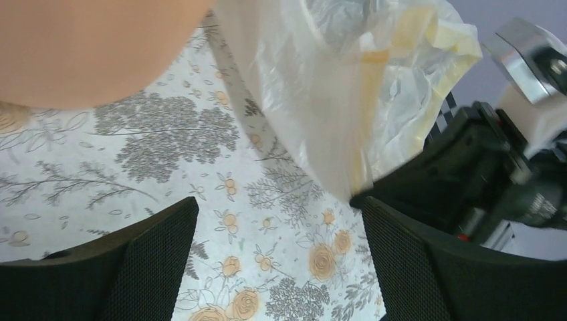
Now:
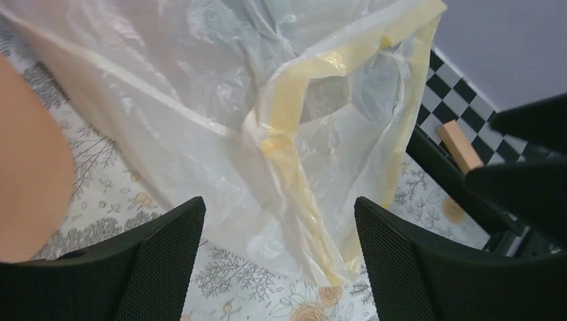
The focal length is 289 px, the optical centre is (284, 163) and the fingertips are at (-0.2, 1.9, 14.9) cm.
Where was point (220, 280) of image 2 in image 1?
[266, 197]
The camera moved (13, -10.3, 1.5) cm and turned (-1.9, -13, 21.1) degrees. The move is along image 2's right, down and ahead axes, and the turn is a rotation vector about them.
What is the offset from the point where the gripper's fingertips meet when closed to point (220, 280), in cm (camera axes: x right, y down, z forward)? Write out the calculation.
In image 1: (266, 197)
Lens distortion: small
Without the rotation = (266, 197) rotated by (1.9, 13, -21.1) degrees = (342, 180)
Shift in x = 342 - 220 = 122 px
Pixels from centre = 342 - 284 = 58 px
Depth = (focal length · move right - pixels from centre · move ahead) / shift = (289 · 13 - 58 · 1.5) / 122 = (3757 - 87) / 122 = 3670 / 122 = 30.1 cm
Right of the camera ≈ -6.8 cm
Down from the camera ≈ 12.3 cm
From the fingertips = (right, down, depth) - fingertips = (-6.8, 12.3, 30.1) - (-0.2, 1.9, 14.9) = (-6.6, 10.4, 15.2) cm
Between the fingers? no
